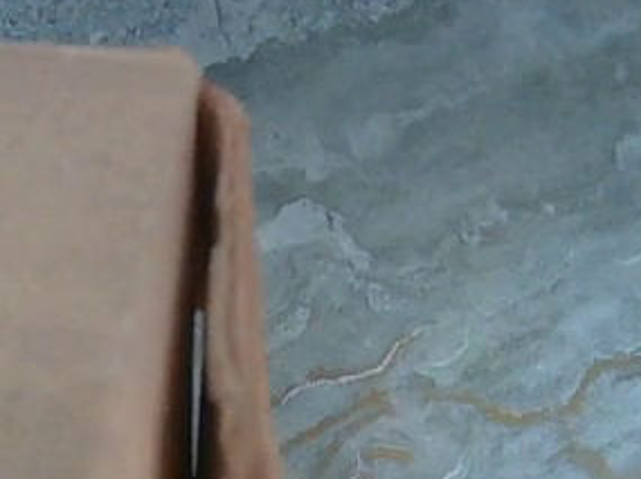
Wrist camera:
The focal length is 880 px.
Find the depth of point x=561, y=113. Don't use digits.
Thirteen centimetres
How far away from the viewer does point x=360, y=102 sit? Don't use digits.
Fourteen centimetres
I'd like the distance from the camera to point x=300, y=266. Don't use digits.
Fifteen centimetres
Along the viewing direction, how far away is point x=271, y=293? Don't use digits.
Fifteen centimetres
